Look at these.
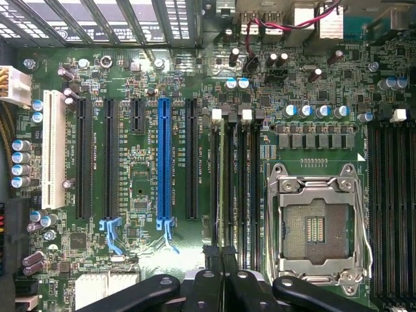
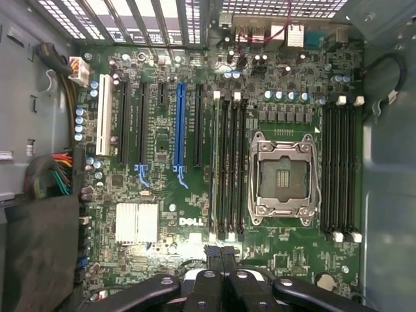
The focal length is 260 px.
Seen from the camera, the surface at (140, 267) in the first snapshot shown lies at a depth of 0.196 m.
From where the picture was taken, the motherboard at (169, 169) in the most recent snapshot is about 0.285 m away.
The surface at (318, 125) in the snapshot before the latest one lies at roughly 0.202 m from the camera.
